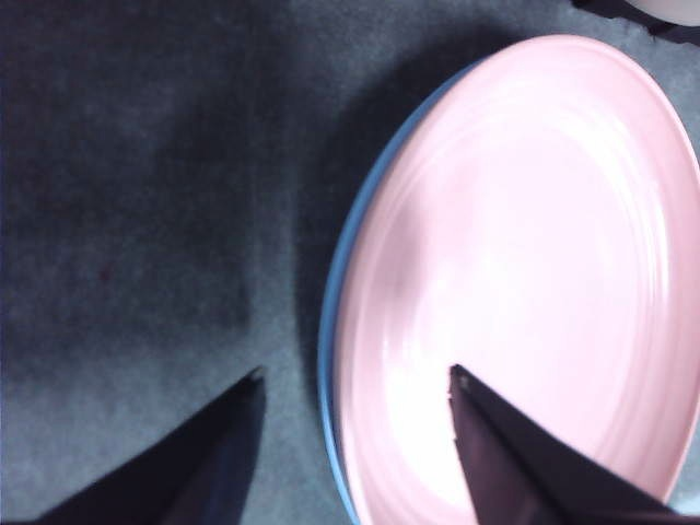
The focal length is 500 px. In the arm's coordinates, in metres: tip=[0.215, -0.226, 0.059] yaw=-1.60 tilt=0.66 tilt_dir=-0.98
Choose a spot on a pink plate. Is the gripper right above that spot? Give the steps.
Pink plate: pixel (526, 252)
Going straight down, the gripper lands at: (348, 377)
Offset right in the picture ≈ 0.091 m
Offset up in the picture ≈ 0.034 m
Picture right, in the arm's axes = (cos(yaw), sin(yaw)) = (cos(-1.60), sin(-1.60)) = (-0.029, -1.000)
Picture up, in the arm's axes = (-sin(yaw), cos(yaw)) = (1.000, -0.029)
Move = offset right · picture right + offset up · picture up = 0.091 · (-0.029, -1.000) + 0.034 · (1.000, -0.029) = (0.031, -0.092) m
New position = tip + move = (0.215, -0.226) + (0.031, -0.092) = (0.246, -0.318) m
Length of the move = √(0.031² + (-0.092)²) = 0.097 m
Lined up (within 0.02 m)? 0.097 ≥ 0.02, so no
